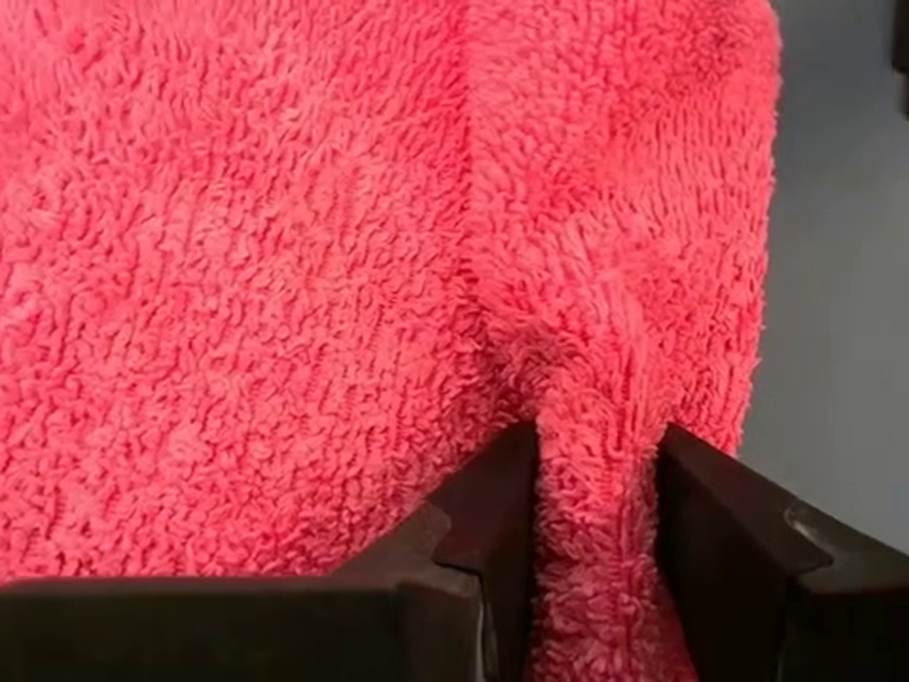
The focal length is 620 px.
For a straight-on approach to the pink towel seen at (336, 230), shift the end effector 4.5 centimeters left and 3.8 centimeters up.
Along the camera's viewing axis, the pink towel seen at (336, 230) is 10.7 centimeters out.
